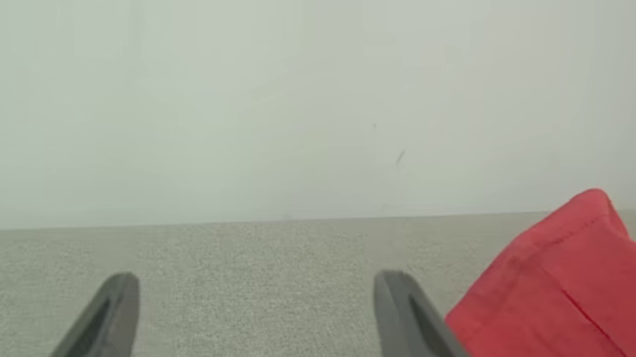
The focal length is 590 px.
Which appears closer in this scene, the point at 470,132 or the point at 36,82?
the point at 36,82

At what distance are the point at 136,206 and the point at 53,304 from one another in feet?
0.963

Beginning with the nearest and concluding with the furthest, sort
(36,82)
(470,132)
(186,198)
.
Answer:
(36,82)
(186,198)
(470,132)

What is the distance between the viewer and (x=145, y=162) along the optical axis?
0.600m

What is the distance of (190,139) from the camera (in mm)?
605

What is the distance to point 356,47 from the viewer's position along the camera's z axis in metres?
0.620

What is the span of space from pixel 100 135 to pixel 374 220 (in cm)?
29.0

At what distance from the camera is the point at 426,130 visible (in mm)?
668

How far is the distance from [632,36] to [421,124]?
0.243 meters

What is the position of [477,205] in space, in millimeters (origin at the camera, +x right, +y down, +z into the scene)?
(184, 34, 713)

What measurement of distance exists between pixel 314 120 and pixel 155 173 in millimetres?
174

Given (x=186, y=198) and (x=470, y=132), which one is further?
(x=470, y=132)

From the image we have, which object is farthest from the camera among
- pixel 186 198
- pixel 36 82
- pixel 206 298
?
pixel 186 198

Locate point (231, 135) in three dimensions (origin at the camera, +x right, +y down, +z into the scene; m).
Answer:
(-0.089, -0.043, 0.615)

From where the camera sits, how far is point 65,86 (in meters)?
0.561

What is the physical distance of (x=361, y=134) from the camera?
0.649m

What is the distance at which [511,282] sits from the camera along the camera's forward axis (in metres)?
0.289

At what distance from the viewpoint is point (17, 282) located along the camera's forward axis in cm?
34.4

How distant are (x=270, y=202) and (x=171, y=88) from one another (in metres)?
0.158

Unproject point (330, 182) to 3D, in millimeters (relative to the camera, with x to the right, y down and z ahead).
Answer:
(13, 6, 659)

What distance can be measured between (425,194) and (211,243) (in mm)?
339

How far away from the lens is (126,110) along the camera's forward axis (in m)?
0.582
